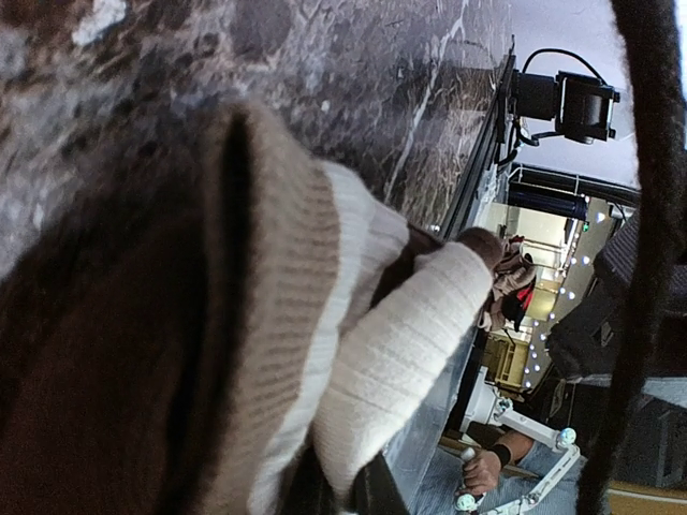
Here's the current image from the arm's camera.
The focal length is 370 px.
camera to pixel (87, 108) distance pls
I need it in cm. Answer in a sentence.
Along the camera's viewing axis, pixel (87, 108) is 3.3 cm out.
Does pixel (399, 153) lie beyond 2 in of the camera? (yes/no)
Yes
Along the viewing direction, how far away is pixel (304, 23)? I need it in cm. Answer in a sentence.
Relative to the camera, pixel (304, 23) sits at a depth of 6.1 cm.
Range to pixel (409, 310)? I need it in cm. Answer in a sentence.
From where the picture was taken, pixel (409, 310) is about 7.8 cm away.
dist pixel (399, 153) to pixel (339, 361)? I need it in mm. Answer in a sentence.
The segment joining pixel (399, 153) and pixel (339, 361) has a length of 75 mm.
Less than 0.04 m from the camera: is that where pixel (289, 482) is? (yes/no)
No
